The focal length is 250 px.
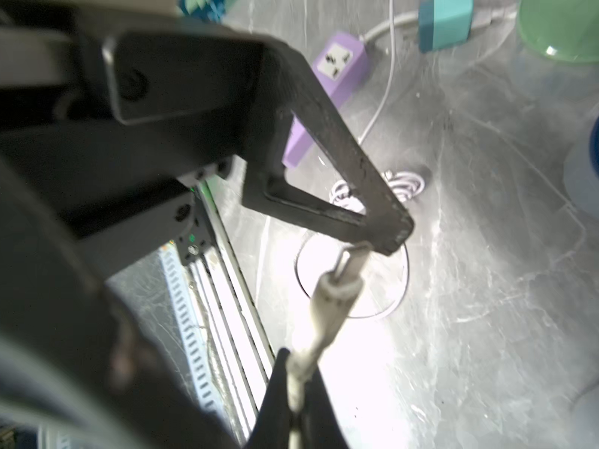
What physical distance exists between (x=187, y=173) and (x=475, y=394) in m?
0.281

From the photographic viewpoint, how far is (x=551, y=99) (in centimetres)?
23.2

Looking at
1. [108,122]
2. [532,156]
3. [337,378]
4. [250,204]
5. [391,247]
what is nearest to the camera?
[108,122]

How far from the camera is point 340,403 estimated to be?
27.2cm

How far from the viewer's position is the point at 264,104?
9.4 cm

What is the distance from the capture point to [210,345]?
35.2 centimetres

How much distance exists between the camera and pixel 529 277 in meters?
0.222

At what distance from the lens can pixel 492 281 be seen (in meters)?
0.233

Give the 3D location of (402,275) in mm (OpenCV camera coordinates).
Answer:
(104, 48, 263)

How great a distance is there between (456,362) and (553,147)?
0.194 metres

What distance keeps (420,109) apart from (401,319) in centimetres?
20.8

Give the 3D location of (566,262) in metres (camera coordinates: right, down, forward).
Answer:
(0.215, 0.029, 0.214)

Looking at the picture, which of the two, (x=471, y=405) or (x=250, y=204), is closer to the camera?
(x=250, y=204)

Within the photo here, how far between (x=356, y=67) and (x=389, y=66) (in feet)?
0.135

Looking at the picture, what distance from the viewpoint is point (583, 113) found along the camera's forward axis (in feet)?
0.726

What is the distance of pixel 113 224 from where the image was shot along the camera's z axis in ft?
0.242

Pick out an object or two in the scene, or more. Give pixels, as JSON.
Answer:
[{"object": "white charging plug", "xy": [337, 283]}]

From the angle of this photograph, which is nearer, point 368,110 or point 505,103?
point 505,103
